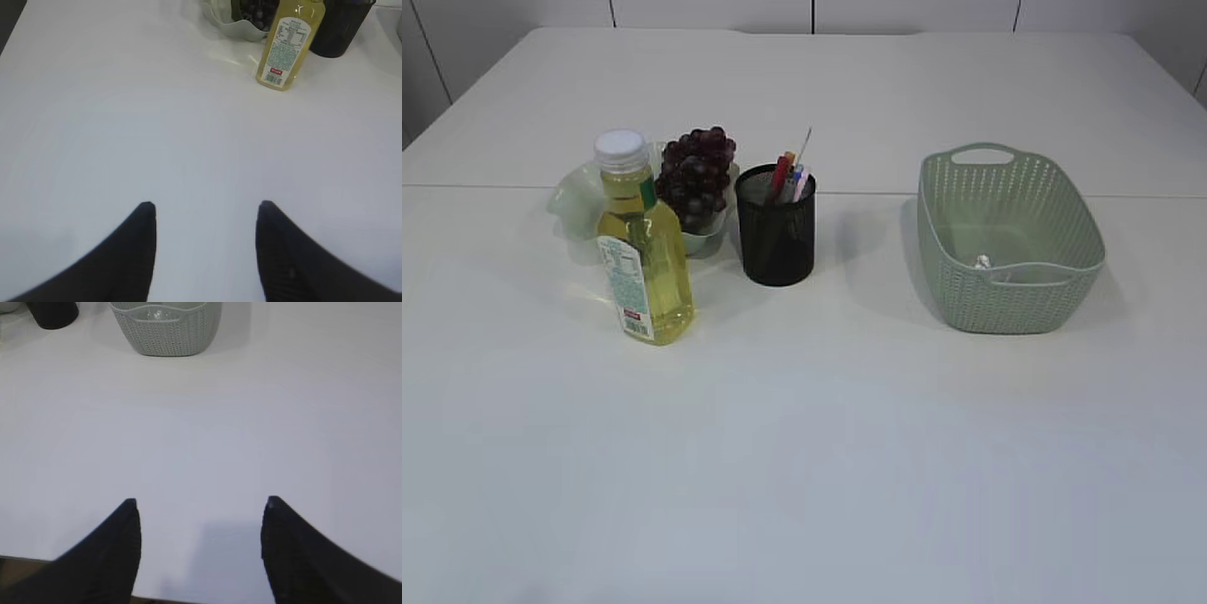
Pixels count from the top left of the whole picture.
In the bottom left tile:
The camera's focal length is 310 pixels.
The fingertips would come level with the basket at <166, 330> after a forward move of 37 centimeters.
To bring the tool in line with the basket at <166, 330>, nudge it left.
